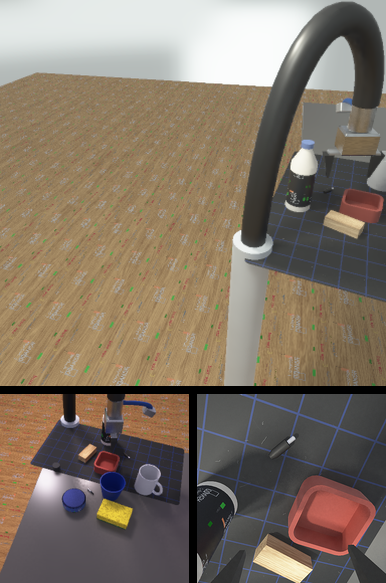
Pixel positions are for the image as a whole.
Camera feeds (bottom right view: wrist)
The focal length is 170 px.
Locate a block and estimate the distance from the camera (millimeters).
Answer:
[283, 559], 251 millimeters

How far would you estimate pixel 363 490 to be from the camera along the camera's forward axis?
0.793 ft

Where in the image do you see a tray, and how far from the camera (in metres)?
[329,515], 0.252 metres

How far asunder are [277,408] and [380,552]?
0.886 ft

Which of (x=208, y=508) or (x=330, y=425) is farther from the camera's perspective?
(x=330, y=425)

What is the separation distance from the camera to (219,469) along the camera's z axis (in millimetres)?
226

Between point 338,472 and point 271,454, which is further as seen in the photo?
point 338,472

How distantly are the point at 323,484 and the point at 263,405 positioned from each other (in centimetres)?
11.3

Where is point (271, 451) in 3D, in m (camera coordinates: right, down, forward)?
(-0.024, -0.044, 0.209)

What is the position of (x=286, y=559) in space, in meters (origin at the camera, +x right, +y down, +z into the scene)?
(-0.008, 0.103, 0.251)

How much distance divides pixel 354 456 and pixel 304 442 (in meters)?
0.068

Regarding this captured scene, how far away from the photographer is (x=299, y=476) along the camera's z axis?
9.11 inches

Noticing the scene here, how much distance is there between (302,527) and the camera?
25.7 cm

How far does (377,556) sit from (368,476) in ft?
0.477

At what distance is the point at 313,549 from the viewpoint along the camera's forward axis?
0.915 feet

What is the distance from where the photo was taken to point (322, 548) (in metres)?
0.233

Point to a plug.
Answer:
[281,447]

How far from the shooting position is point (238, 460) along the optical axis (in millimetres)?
222

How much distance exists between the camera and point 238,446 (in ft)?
0.706
